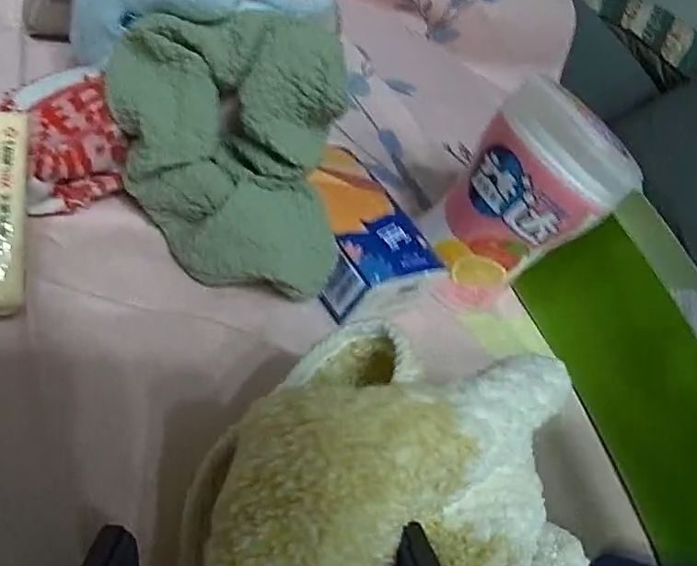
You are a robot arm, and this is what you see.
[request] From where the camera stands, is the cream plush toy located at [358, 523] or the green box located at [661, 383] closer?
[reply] The cream plush toy is in front.
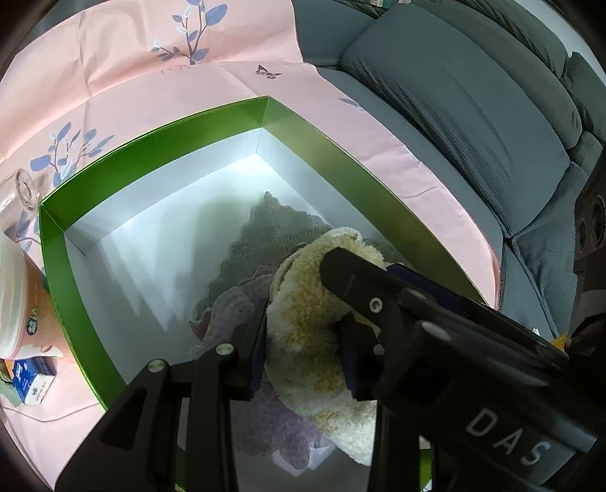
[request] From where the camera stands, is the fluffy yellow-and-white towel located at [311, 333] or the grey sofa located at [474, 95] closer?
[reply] The fluffy yellow-and-white towel is in front.
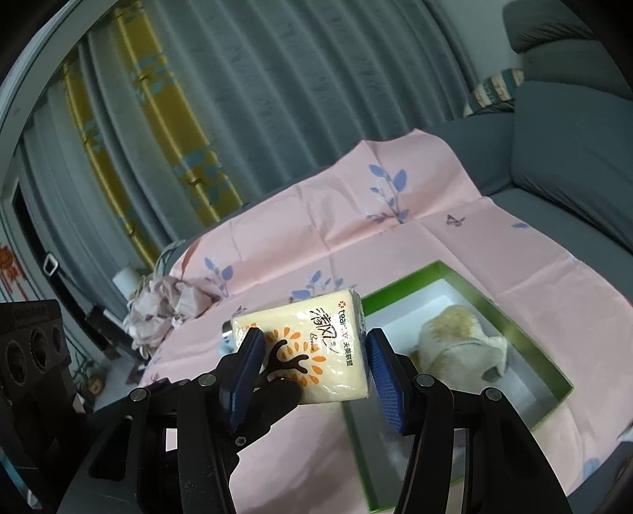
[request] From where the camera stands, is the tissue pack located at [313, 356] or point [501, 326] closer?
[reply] The tissue pack located at [313, 356] is in front.
